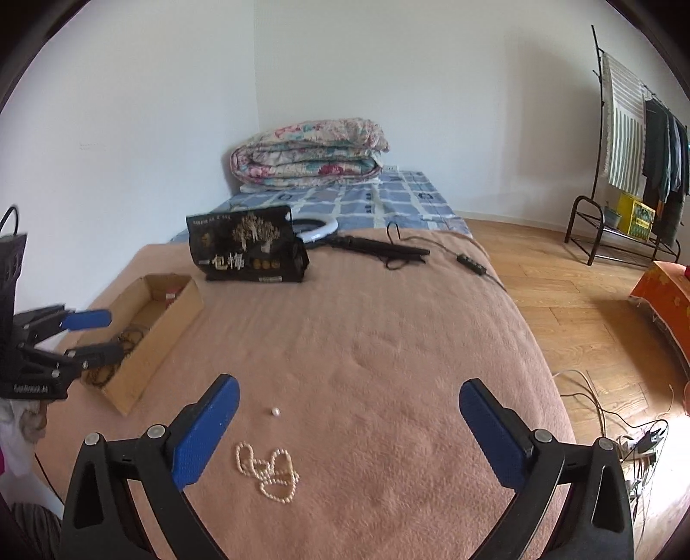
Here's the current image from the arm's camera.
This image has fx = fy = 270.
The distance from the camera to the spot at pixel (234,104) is 105.2 cm.
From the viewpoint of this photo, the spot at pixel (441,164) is 146.2 cm away.
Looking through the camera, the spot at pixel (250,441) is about 24.1 cm away.
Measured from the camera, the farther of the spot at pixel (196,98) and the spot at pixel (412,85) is the spot at pixel (412,85).
